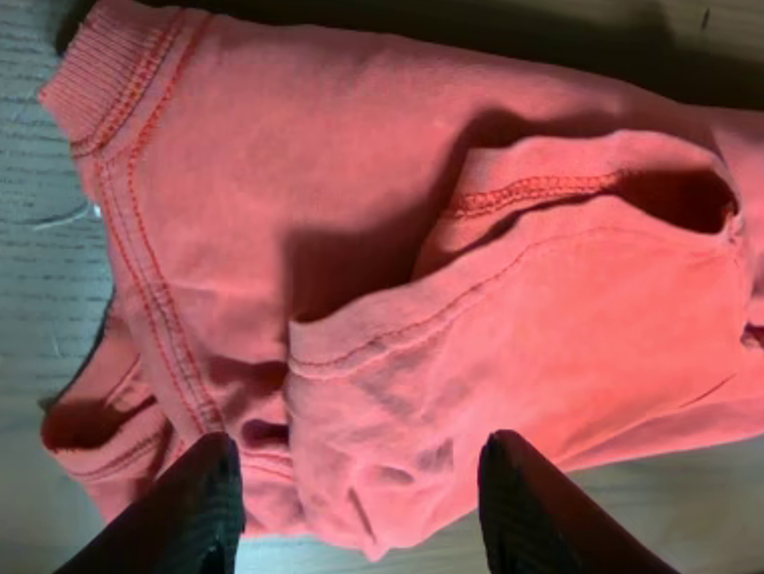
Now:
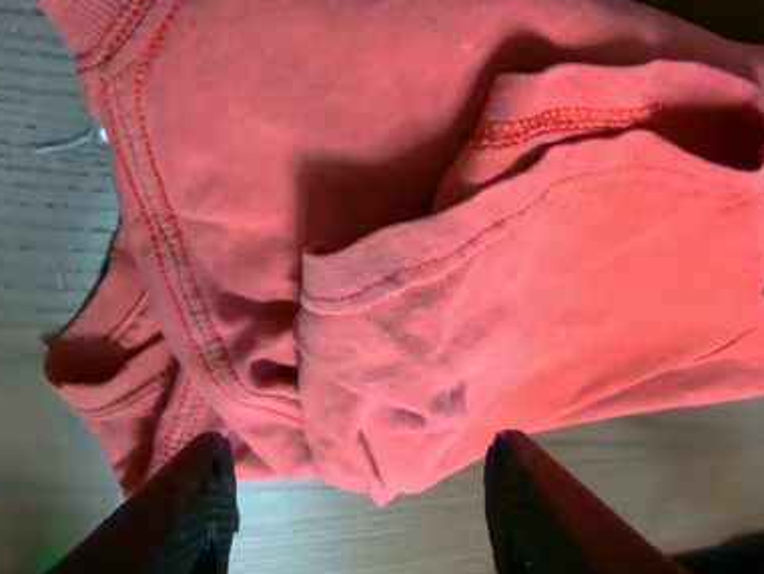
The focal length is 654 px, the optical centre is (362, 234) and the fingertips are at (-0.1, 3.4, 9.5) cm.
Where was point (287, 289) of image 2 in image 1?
[276, 351]
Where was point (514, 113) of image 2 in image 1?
[486, 185]
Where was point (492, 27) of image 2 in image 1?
[463, 105]
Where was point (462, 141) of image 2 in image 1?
[438, 211]
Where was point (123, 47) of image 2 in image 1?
[116, 135]
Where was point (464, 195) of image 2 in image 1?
[441, 262]
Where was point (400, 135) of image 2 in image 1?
[379, 206]
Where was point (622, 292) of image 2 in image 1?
[602, 344]
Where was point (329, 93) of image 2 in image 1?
[311, 170]
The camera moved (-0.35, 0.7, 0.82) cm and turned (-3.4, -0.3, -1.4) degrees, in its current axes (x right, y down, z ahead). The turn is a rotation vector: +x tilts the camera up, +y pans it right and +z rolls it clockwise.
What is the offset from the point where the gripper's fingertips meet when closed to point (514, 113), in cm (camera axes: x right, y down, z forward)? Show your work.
In image 1: (486, 185)
Lens distortion: small
With the camera's turn undone = (486, 185) rotated by (3.4, 0.3, 1.4) degrees = (492, 149)
Shift in y = 149 − 113 = 36 px
Pixels from centre = 149 − 234 = -85 px
Depth = (focal length × move down − pixels from centre × move ahead) / shift = (654 × 0.7 − (-85) × 0.82) / 36 = (457.8 − (-69.7)) / 36 = 527.5 / 36 = 14.7 cm
Right of the camera = (x − centre x) × depth / focal length = (514 − 362) × 14.7 / 654 = 3.4 cm
Down from the camera = (y − centre y) × depth / focal length = (113 − 234) × 14.7 / 654 = -2.7 cm
Offset = (right, down, depth) − fingertips = (3.4, -2.7, 14.7) − (-0.1, 3.4, 9.5) = (3.5, -6.1, 5.2) cm
Between the fingers? no
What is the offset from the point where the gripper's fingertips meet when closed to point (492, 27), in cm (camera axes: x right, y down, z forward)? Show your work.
In image 1: (463, 105)
Lens distortion: small
With the camera's turn undone = (463, 105) rotated by (3.4, 0.3, 1.4) degrees = (472, 67)
Shift in y = 67 − 27 = 40 px
Pixels from centre = 67 − 234 = -167 px
Depth = (focal length × move down − pixels from centre × move ahead) / shift = (654 × 0.7 − (-167) × 0.82) / 40 = (457.8 − (-136.94)) / 40 = 594.74 / 40 = 14.9 cm
Right of the camera = (x − centre x) × depth / focal length = (492 − 362) × 14.9 / 654 = 3.0 cm
Down from the camera = (y − centre y) × depth / focal length = (27 − 234) × 14.9 / 654 = -4.7 cm
Offset = (right, down, depth) − fingertips = (3.0, -4.7, 14.9) − (-0.1, 3.4, 9.5) = (3.1, -8.1, 5.4) cm
Between the fingers? no
